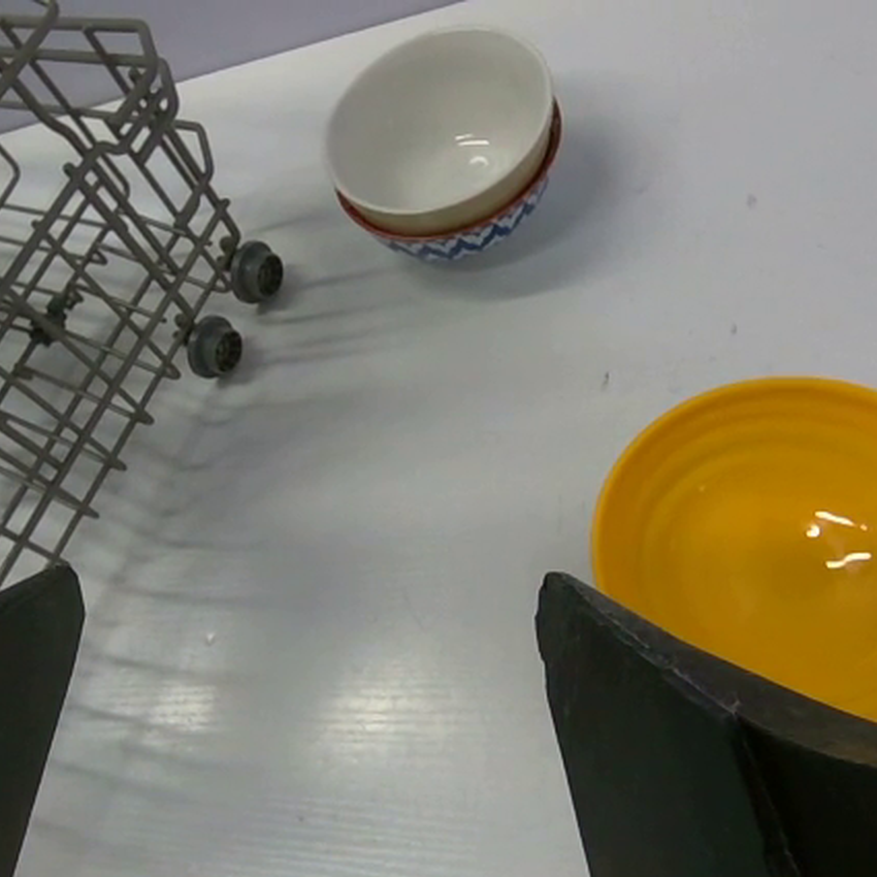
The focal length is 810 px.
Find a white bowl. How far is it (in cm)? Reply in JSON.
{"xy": [436, 135], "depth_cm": 44.5}
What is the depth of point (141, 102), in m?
0.36
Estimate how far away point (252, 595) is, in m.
0.41
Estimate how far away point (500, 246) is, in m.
0.44
